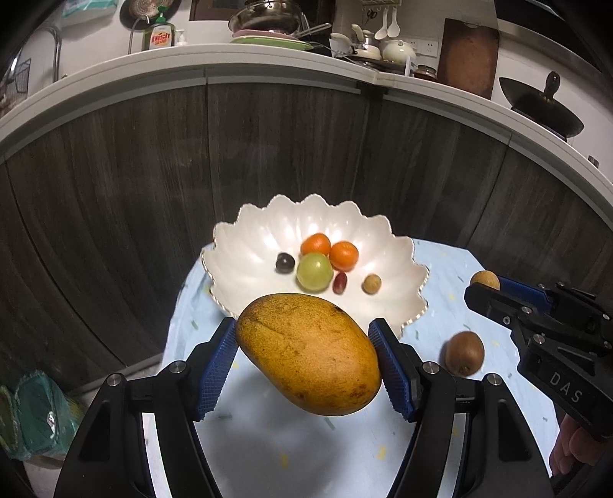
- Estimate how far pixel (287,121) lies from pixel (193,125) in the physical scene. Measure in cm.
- 20.1 cm
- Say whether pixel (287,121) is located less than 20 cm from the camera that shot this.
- no
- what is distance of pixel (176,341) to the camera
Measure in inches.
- 9.1 in
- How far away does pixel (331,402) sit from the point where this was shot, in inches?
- 3.1 in
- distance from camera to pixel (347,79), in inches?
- 17.4 in
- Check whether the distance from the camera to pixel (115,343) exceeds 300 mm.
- yes
